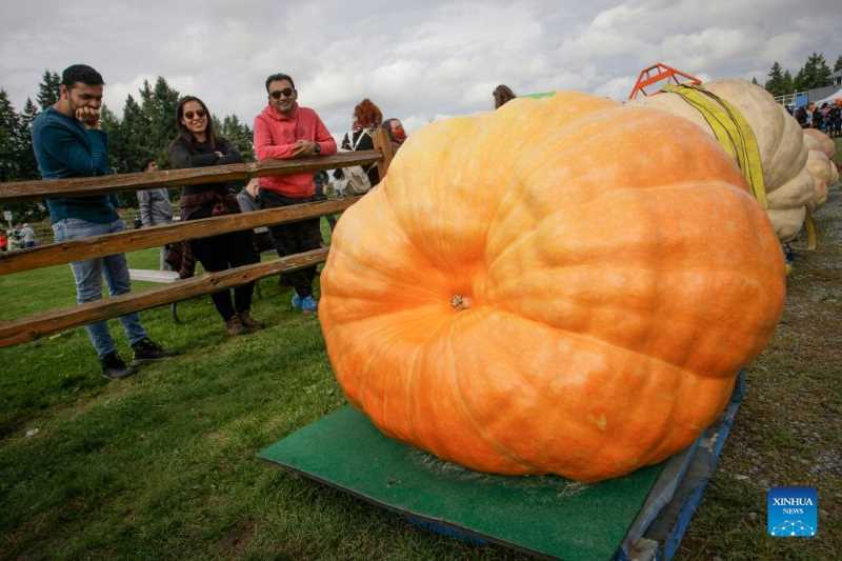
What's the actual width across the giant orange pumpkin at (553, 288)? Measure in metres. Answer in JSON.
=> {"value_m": 1.25}
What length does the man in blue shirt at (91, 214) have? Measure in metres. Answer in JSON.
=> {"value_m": 1.74}
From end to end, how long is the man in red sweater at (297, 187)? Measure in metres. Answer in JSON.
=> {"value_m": 1.74}
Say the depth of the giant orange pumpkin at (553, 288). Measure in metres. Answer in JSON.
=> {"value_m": 1.53}
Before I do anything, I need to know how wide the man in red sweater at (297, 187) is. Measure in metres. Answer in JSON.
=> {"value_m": 0.57}
